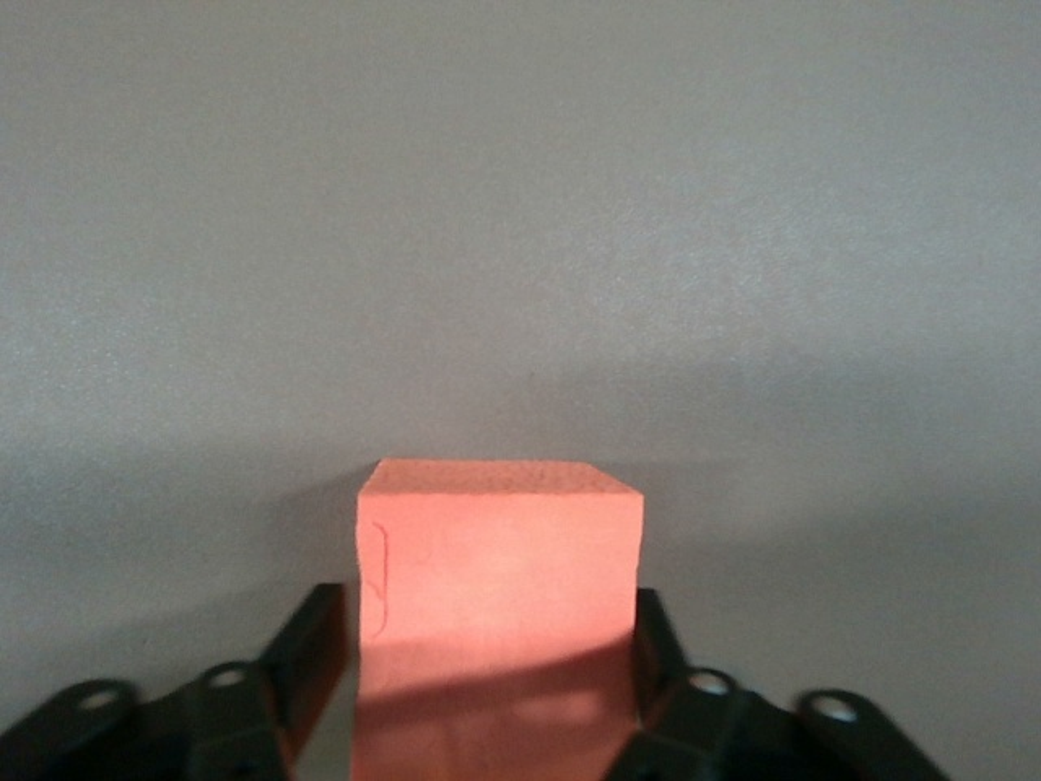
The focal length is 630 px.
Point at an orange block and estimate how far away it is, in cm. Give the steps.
Position in the image: (500, 562)
Edge pixels: (361, 619), (631, 624)
Apparent size = sqrt((631 - 361)^2 + (624 - 619)^2) = 270 px
Physical size ≈ 5.4 cm
Depth = focal length * physical size / apparent size = 630 * 5.4 / 270 = 12.6 cm
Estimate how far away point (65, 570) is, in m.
0.17
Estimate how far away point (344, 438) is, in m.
0.18
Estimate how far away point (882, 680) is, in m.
0.20
